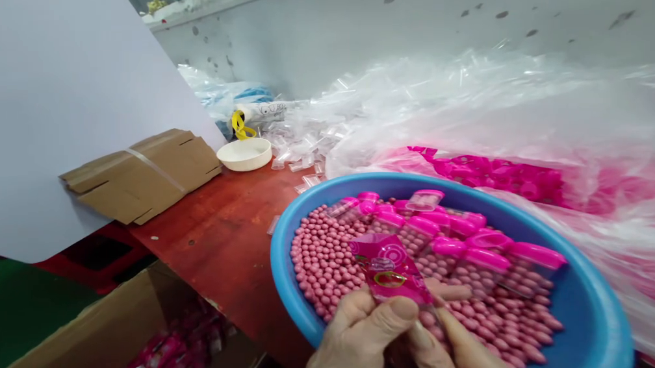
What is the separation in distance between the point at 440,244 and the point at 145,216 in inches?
22.52

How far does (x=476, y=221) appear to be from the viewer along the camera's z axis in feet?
1.076

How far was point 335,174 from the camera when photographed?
18.17 inches

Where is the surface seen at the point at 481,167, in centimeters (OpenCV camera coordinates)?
(28.2, -4.2, 45.6)

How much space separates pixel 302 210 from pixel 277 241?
77 millimetres

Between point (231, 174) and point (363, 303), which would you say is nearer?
point (363, 303)

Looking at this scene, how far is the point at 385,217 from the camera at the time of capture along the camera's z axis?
341mm

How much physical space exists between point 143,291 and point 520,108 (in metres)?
0.865

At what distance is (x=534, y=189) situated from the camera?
43.3cm

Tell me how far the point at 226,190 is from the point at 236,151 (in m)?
0.194

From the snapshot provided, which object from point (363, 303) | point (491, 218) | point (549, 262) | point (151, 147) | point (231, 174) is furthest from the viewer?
point (231, 174)

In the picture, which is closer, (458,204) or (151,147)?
(458,204)

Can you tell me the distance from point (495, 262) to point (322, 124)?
511 mm

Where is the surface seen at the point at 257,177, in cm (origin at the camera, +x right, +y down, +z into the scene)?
(-20.1, -2.5, 55.5)

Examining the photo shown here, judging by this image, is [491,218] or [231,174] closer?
[491,218]

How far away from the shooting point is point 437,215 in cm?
32.4

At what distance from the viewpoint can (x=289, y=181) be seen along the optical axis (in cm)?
53.8

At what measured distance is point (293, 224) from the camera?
31.3 centimetres

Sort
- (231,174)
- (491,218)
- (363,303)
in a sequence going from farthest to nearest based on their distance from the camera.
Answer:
(231,174), (491,218), (363,303)

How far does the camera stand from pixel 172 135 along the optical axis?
0.418 m

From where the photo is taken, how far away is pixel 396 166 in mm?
411

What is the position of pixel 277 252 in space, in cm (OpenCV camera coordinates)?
(-6.6, 11.9, 26.3)

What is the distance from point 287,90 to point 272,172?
0.595 metres
